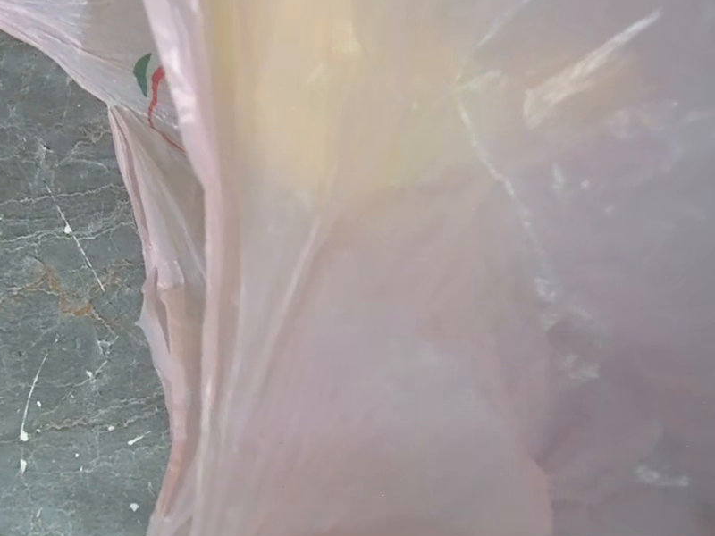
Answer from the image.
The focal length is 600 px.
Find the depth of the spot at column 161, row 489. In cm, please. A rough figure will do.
24
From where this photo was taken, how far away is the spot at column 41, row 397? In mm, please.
243
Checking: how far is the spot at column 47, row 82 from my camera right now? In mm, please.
287
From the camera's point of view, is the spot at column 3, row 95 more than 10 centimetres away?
Yes
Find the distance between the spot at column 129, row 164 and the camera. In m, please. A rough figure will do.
0.25
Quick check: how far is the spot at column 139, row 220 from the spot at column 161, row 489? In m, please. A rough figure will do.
0.11
